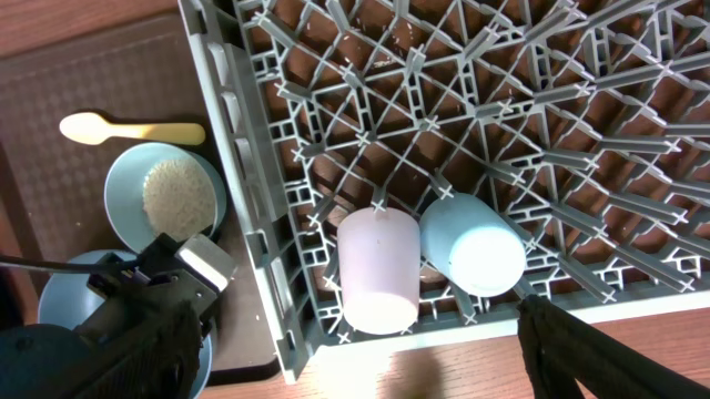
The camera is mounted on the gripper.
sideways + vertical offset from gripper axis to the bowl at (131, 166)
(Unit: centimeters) It's 22.3 cm left and 5.0 cm down in the gripper's frame.
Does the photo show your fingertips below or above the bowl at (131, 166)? In the photo, the fingertips are below the bowl at (131, 166).
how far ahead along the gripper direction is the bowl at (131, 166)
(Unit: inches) About 10.5 in, forward only.
